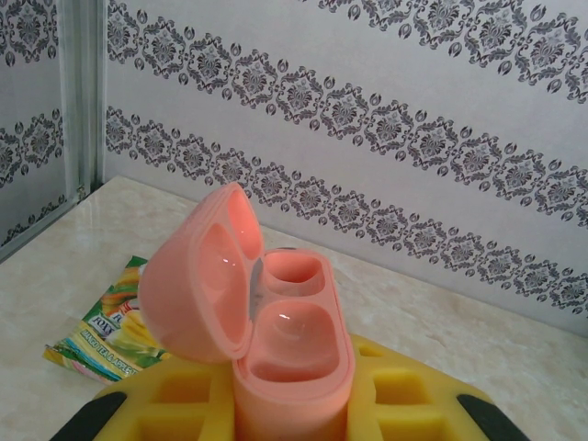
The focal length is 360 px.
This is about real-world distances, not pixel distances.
How long would a straight line from the spot at pixel (x=496, y=237) to the spot at pixel (x=300, y=314) be? Answer in a sentence. Answer: distance from the spot at pixel (x=496, y=237) to the spot at pixel (x=300, y=314) is roughly 52cm
Tell me if the pink charging case @ (x=294, y=354) is farther away than the crinkly printed snack packet @ (x=100, y=335). Answer yes or no. Answer: no
From where this photo was taken, how far away is the spot at pixel (x=72, y=318)? Answer in a sentence. Answer: The camera is separated from the spot at pixel (x=72, y=318) by 35cm.
Depth to the spot at pixel (x=119, y=293), please. Answer in a sentence. Answer: The distance between the lens and the spot at pixel (x=119, y=293) is 36cm.
Give me the range from the camera to the spot at pixel (x=300, y=314). Answer in a sentence. Answer: The spot at pixel (x=300, y=314) is at a depth of 8cm.
